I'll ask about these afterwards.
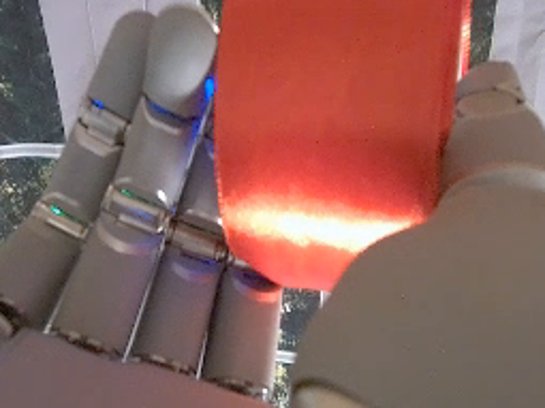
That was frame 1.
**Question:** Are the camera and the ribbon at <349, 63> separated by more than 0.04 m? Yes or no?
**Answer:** yes

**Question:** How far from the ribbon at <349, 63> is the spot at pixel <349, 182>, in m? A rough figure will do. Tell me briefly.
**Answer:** roughly 0.02 m

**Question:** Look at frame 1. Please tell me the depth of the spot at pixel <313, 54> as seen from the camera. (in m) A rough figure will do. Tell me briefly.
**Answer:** Looks like 0.09 m.

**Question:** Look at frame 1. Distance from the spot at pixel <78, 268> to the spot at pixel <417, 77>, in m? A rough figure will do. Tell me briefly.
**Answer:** The distance is about 0.08 m.

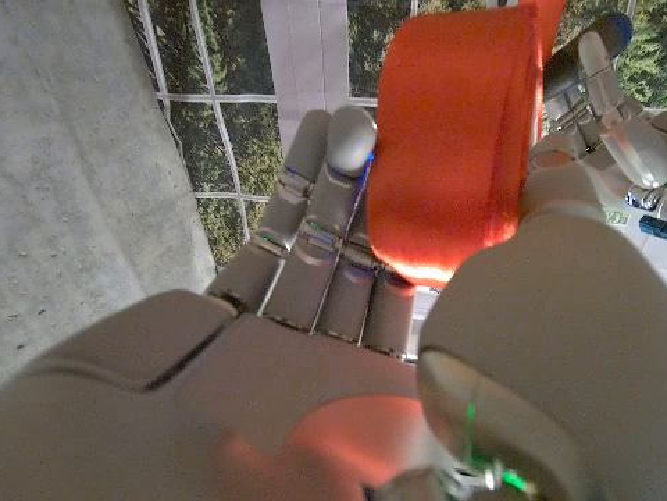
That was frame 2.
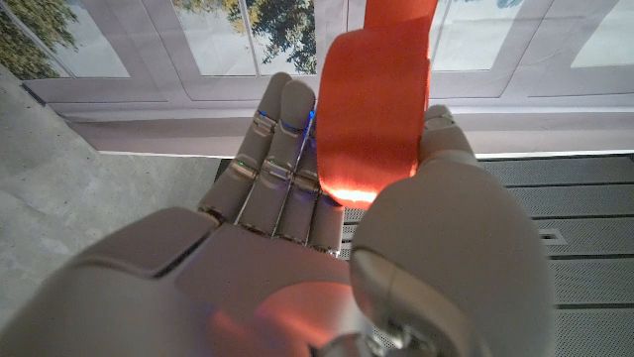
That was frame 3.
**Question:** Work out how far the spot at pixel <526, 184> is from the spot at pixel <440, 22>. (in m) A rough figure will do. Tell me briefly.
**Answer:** Looks like 1.44 m.

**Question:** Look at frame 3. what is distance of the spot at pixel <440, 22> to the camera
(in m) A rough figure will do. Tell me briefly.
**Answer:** About 0.37 m from the camera.

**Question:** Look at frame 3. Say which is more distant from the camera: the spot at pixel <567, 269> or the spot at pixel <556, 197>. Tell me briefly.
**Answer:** I'd go with the spot at pixel <556, 197>.

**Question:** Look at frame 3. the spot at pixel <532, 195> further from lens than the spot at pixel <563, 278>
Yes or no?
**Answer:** yes

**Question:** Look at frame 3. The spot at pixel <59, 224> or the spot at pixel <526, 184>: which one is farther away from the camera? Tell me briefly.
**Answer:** The spot at pixel <526, 184> is the more distant one.

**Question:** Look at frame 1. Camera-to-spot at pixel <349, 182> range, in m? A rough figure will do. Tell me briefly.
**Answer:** 0.09 m from the camera.

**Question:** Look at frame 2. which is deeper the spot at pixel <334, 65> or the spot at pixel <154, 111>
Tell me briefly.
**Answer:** The spot at pixel <154, 111> lies farther out.

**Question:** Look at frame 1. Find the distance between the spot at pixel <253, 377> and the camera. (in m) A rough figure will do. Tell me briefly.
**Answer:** It's roughly 0.11 m from the lens.

